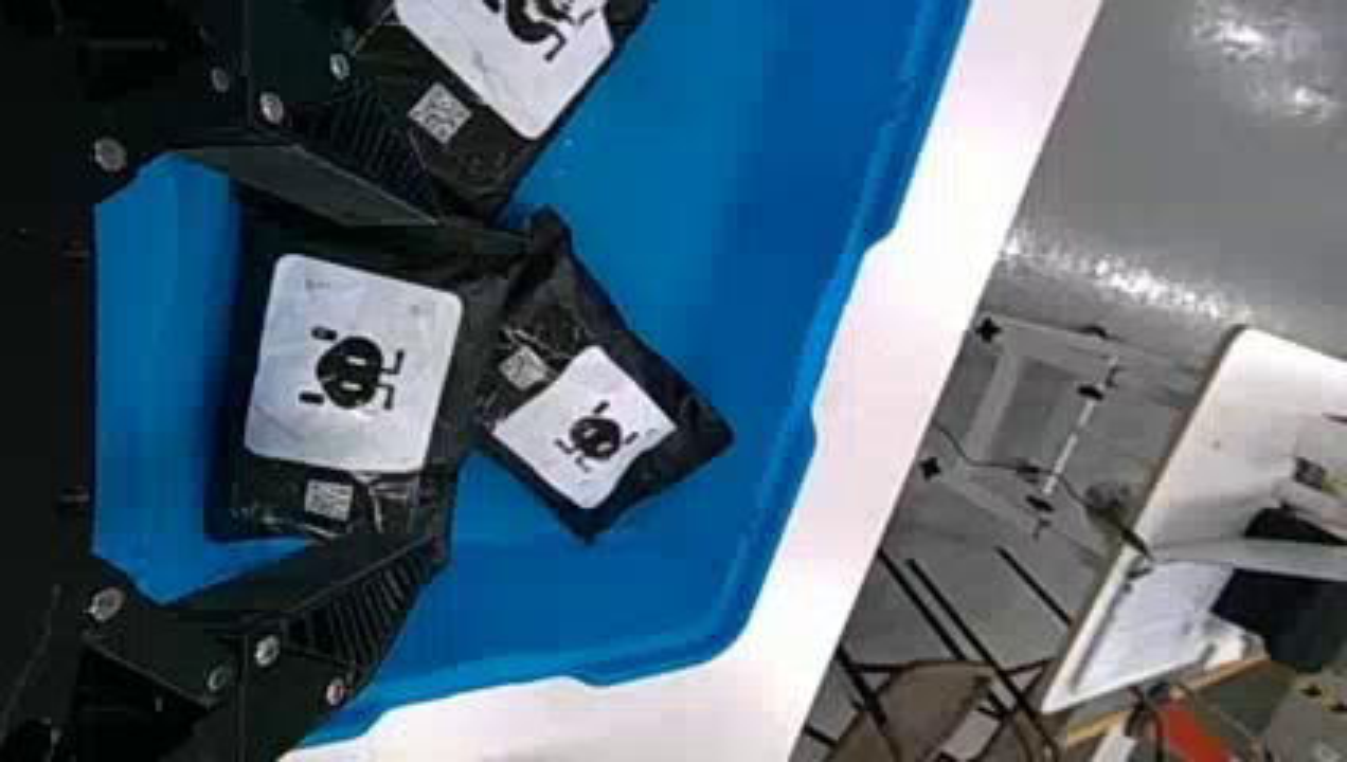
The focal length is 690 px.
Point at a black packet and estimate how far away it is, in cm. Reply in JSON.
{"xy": [595, 420], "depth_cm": 28.2}
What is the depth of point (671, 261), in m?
0.306
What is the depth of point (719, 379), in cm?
31.6
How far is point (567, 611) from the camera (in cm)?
29.9
